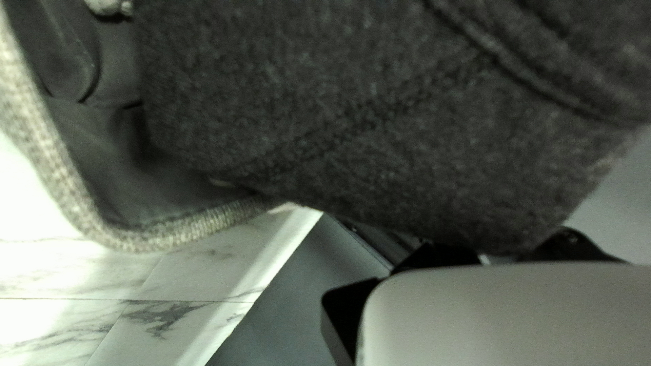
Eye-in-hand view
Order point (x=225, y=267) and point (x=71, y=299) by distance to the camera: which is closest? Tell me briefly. It's point (x=71, y=299).
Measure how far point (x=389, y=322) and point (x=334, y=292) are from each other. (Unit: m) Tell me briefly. roughly 0.033m
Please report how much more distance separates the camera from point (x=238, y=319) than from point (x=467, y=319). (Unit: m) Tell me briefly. It's 0.353m deeper.
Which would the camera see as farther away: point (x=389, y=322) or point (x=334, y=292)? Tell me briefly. Point (x=334, y=292), I'd say.
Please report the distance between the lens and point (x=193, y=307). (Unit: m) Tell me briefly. 0.352m, roughly.
